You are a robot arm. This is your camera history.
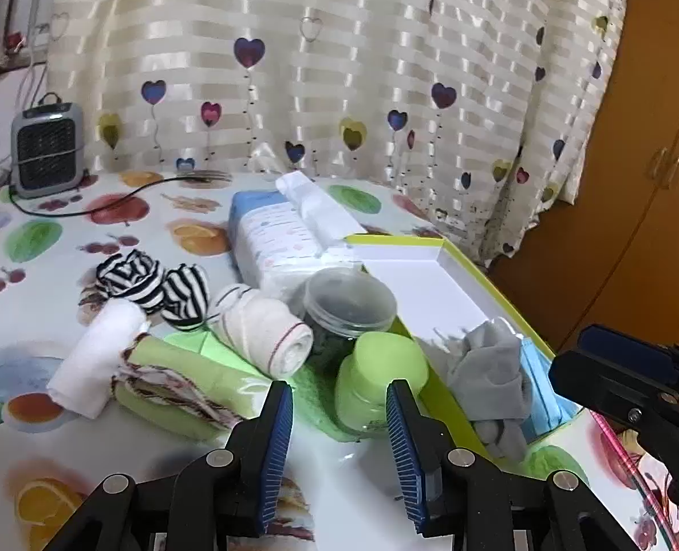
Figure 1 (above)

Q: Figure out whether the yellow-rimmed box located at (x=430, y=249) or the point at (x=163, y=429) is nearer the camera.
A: point at (x=163, y=429)
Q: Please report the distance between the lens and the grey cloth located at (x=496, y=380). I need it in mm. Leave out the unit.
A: 213
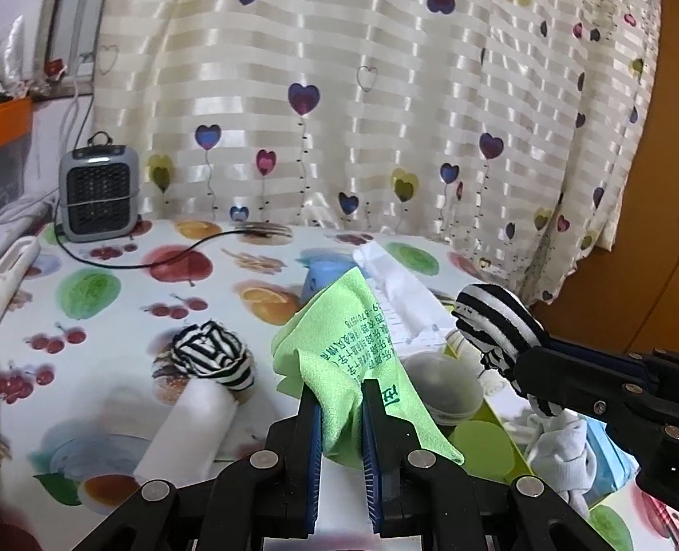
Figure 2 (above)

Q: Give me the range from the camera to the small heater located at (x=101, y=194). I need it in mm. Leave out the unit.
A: 388
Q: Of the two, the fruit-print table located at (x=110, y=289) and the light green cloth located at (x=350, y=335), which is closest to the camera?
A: light green cloth
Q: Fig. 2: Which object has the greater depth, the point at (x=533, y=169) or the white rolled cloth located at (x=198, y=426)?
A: point at (x=533, y=169)
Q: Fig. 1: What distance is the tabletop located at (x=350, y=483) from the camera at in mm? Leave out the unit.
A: 196
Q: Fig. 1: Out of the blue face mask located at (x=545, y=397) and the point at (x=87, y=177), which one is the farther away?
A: point at (x=87, y=177)
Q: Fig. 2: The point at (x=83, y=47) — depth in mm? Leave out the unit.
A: 467
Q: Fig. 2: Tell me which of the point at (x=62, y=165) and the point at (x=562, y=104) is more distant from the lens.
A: point at (x=562, y=104)
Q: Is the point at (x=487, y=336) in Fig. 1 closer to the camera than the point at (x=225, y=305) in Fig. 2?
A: Yes.
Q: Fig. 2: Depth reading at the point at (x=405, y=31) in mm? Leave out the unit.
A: 560
